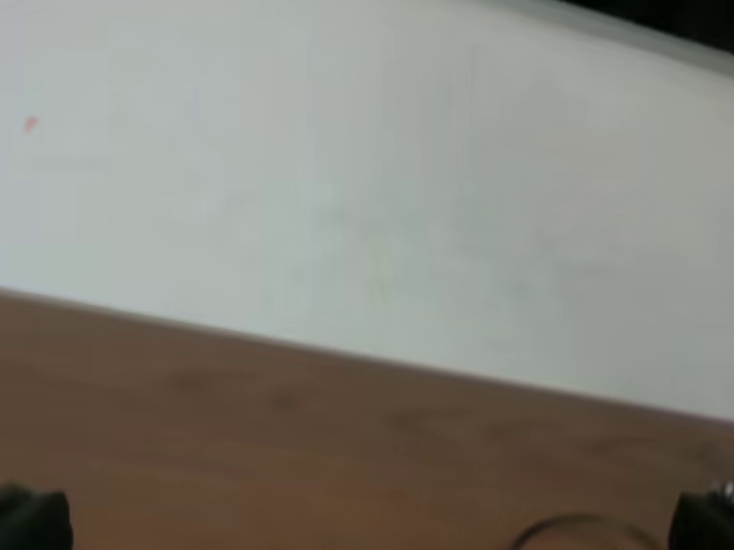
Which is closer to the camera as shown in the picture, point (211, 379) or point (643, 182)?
point (211, 379)

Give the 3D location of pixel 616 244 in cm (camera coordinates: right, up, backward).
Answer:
(25.5, 3.1, -67.7)

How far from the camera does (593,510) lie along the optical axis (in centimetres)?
56.0

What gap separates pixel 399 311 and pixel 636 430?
0.945 ft

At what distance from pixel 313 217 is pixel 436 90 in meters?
0.162

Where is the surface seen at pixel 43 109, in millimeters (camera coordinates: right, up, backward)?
(-277, 142, -573)

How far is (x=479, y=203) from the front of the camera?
2.111 ft

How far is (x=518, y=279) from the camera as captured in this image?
0.680 meters

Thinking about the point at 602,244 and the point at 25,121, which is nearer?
the point at 25,121

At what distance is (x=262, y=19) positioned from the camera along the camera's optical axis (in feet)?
1.842

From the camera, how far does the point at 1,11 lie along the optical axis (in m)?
0.541

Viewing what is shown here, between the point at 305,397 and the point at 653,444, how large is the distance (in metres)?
0.372

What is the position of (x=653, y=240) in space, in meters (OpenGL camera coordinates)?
(0.294, 0.036, -0.679)

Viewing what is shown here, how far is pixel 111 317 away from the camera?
2.080 ft

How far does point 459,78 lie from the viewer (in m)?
0.597

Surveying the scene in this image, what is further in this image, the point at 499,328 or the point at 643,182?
the point at 499,328

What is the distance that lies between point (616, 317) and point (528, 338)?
0.322ft

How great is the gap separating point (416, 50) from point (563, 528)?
420 millimetres

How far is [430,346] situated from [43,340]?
37.0 cm

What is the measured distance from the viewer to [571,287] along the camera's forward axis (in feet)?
2.266

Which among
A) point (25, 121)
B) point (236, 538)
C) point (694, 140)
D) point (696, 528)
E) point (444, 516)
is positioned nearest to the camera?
point (696, 528)

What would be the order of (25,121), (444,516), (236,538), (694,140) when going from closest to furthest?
(236,538) < (444,516) < (25,121) < (694,140)

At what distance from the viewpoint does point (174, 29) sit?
55.9 cm
